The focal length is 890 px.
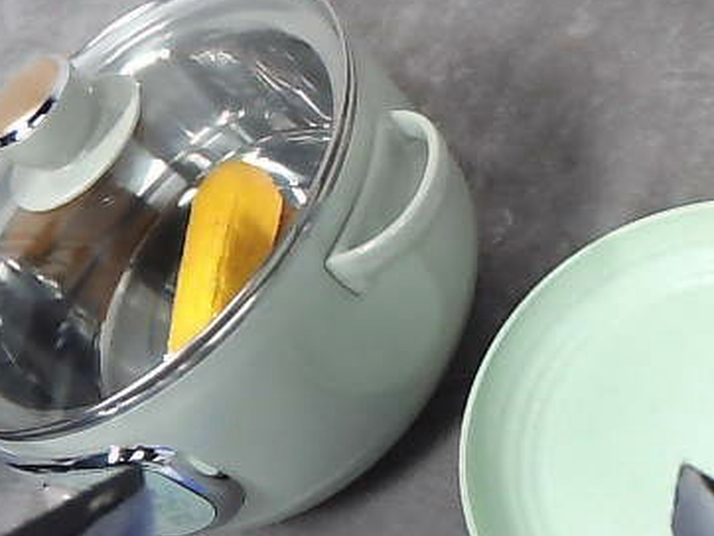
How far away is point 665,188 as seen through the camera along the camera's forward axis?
0.417 m

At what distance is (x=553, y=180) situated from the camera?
458 millimetres

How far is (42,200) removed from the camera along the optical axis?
37.4 cm

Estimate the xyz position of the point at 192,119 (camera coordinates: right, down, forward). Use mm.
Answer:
(-89, -81, 498)

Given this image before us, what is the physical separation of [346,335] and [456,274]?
6.9 centimetres

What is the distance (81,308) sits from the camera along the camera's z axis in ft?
1.604

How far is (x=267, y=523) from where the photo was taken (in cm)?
40.4

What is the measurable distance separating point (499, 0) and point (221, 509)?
35.6cm

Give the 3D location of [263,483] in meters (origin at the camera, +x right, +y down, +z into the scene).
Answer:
(-0.039, 0.091, 0.372)

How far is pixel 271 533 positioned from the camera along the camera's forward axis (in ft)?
1.428

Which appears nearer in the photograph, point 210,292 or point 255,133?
point 210,292

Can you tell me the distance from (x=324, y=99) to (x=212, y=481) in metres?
0.197

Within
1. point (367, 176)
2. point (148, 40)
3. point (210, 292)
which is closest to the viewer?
point (367, 176)

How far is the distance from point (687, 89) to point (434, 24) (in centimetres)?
19.1

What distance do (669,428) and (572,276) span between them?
0.080 meters

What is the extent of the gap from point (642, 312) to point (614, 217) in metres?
0.062

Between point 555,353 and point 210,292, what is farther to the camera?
point 210,292

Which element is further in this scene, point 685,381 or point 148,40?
point 148,40

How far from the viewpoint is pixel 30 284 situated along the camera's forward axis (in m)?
0.468

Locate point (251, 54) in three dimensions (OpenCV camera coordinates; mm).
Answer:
(-53, -108, 461)

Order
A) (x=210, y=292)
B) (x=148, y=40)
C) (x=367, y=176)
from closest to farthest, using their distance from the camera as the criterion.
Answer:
(x=367, y=176) < (x=210, y=292) < (x=148, y=40)

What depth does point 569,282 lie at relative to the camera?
392 mm

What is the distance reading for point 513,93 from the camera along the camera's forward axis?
0.507m
